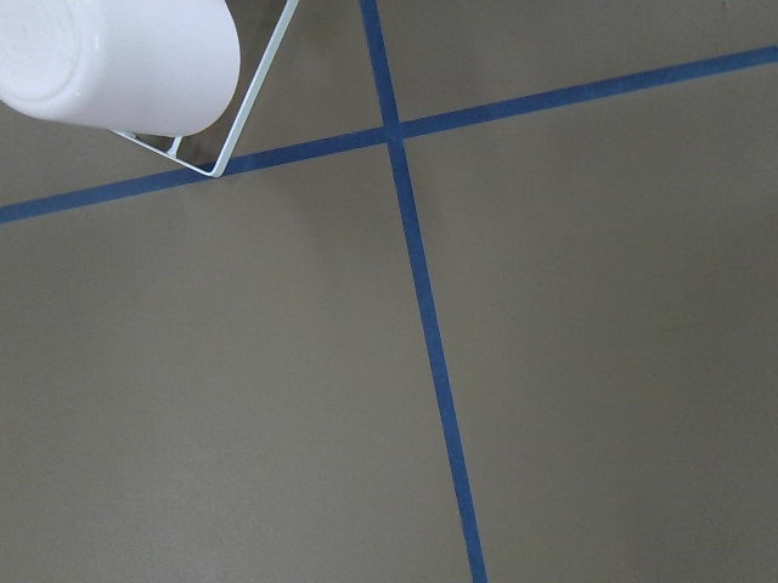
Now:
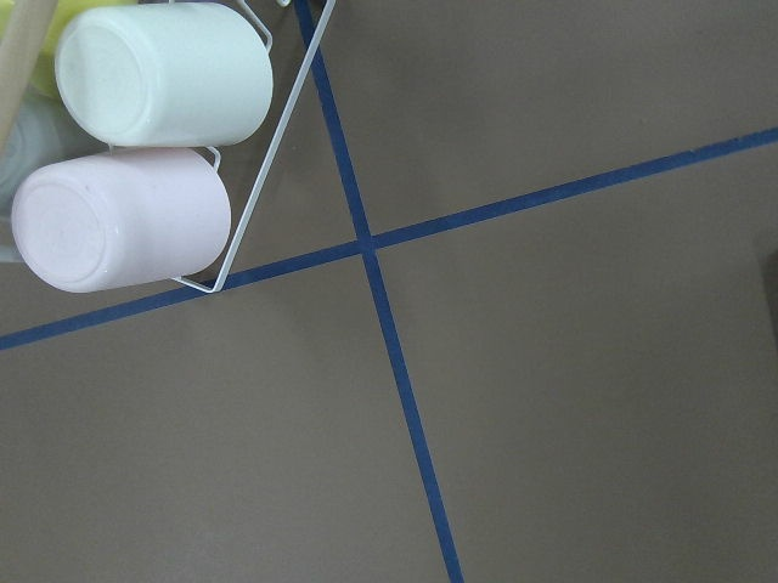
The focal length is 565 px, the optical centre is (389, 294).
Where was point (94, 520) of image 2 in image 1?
[66, 430]
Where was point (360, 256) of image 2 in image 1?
[385, 146]
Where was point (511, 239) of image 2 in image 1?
[561, 137]
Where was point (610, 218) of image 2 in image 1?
[678, 119]
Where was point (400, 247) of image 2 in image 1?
[432, 137]
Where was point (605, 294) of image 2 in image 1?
[664, 208]
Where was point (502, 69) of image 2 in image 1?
out of view
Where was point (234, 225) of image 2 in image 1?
[240, 93]
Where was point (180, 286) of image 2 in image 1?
[175, 166]
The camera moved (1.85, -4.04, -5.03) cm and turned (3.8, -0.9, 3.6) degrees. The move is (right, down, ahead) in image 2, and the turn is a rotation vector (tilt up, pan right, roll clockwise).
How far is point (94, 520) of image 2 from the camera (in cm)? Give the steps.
Match in image 1: (66, 430)
Lens distortion: small
Without the rotation = (66, 430) rotated by (-3.8, 0.9, -3.6) degrees = (82, 489)
Disparity in y = 489 - 520 = -31 px
Pixels from centre = 489 - 294 = 195 px
Depth = (focal length * move down - pixels from centre * move ahead) / disparity = (565 * (-4.04) - 195 * (-5.03)) / (-31) = (-2282.6 - (-980.85)) / (-31) = -1301.75 / (-31) = 42.0 cm
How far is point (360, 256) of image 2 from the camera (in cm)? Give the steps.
Match in image 1: (385, 146)
Lens distortion: small
Without the rotation = (385, 146) rotated by (-3.8, 0.9, -3.6) degrees = (386, 186)
Disparity in y = 186 - 256 = -70 px
Pixels from centre = 186 - 294 = -108 px
Depth = (focal length * move down - pixels from centre * move ahead) / disparity = (565 * (-4.04) - (-108) * (-5.03)) / (-70) = (-2282.6 - 543.24) / (-70) = -2825.84 / (-70) = 40.4 cm
